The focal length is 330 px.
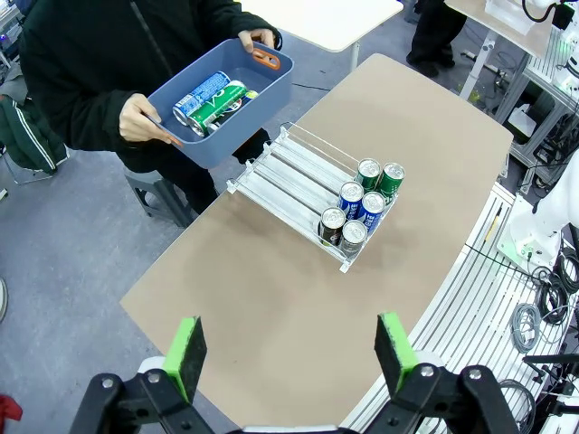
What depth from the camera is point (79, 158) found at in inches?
80.58

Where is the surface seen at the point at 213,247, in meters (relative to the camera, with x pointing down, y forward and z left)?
(0.071, 0.799, 0.196)

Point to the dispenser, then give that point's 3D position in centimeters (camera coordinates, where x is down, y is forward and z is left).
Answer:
(291, 177), at (-11.0, 86.5, -0.2)

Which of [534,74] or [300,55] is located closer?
[534,74]

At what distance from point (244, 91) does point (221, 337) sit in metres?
0.560

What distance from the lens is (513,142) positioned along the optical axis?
1.757m

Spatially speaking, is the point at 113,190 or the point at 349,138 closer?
the point at 349,138

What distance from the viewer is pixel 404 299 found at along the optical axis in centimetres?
72.8

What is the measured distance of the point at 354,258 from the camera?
0.751m

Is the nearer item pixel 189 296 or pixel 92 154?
pixel 189 296

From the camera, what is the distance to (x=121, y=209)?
1859 mm

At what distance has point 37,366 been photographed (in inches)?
55.87

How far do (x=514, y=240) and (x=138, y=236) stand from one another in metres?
1.861

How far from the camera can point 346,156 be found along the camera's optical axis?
0.892 metres

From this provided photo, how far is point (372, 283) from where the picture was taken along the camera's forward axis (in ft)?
2.455

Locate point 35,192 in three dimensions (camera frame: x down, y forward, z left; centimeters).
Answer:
(-20.5, 194.2, 195.8)

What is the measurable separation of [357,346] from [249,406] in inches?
11.07

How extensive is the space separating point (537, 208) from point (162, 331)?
1098 mm
